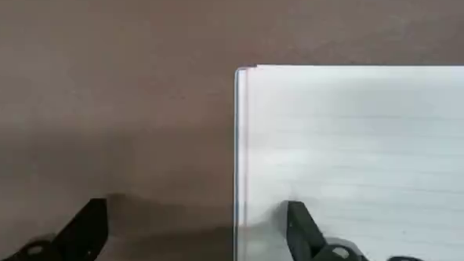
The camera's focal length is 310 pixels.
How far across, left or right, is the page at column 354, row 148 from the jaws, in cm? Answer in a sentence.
Lining my fingers up with the page at column 354, row 148 takes a sideways move of 7.6 cm to the right.
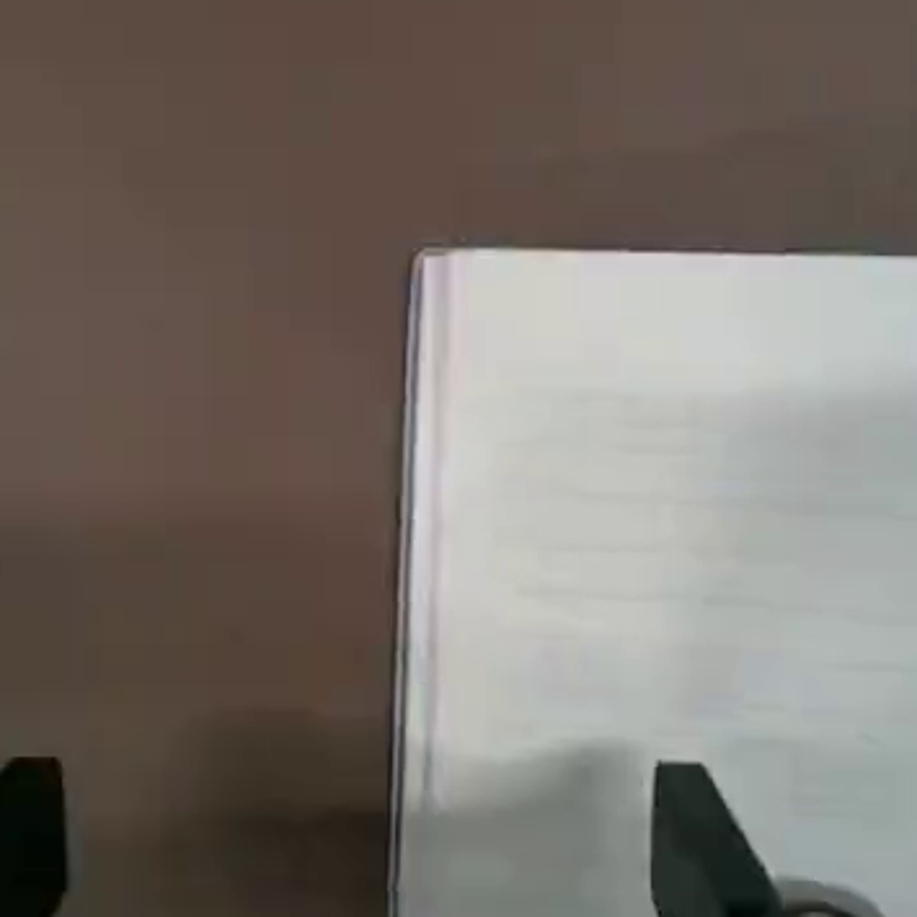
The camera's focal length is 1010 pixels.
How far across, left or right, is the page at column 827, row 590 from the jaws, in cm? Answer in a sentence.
Lining my fingers up with the page at column 827, row 590 takes a sideways move of 7.7 cm to the right.
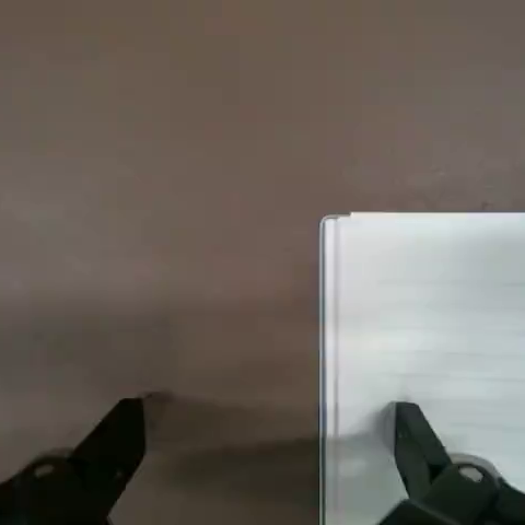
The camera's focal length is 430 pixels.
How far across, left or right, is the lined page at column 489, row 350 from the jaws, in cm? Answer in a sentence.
Lining my fingers up with the lined page at column 489, row 350 takes a sideways move of 7.6 cm to the right.
